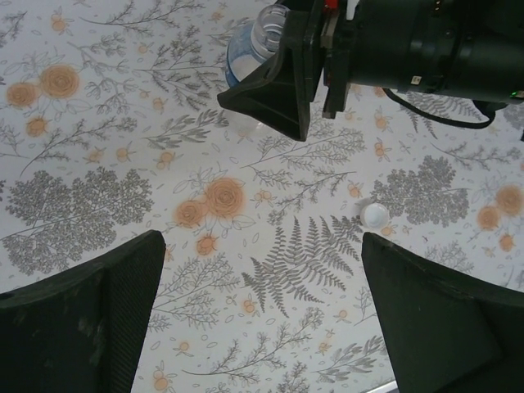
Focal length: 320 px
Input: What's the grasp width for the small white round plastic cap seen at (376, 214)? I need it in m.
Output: roughly 0.034 m
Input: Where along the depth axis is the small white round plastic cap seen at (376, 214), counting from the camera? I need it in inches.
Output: Somewhere near 14.7 in.
